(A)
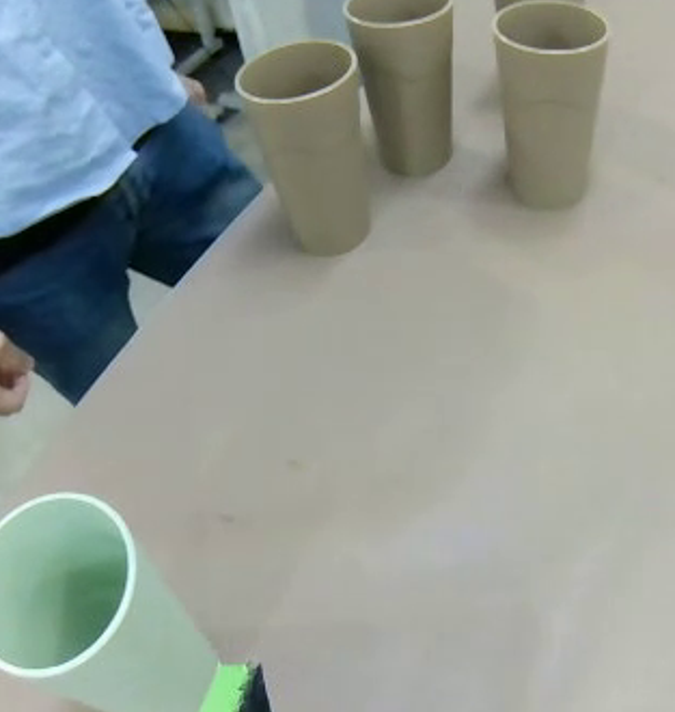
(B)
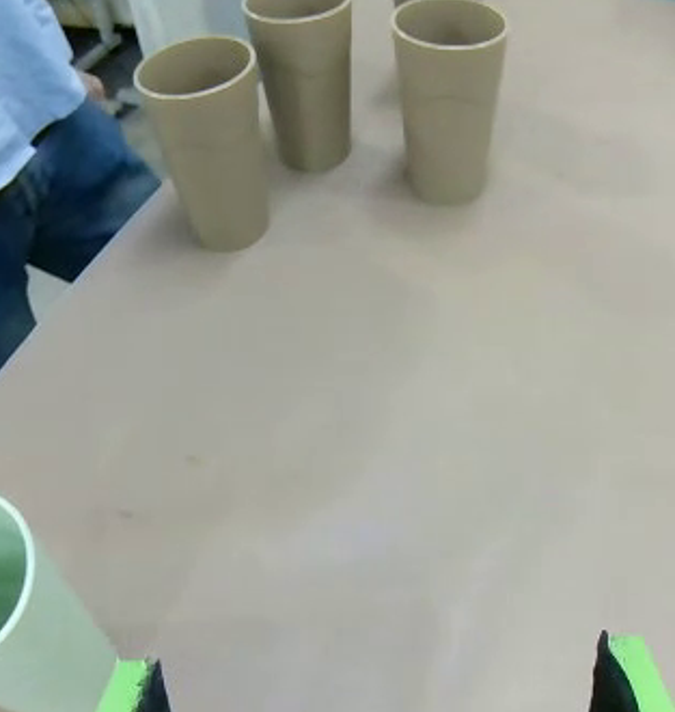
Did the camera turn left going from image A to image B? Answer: No.
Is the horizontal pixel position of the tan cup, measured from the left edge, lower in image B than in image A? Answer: Yes.
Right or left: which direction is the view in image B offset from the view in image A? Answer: Right.
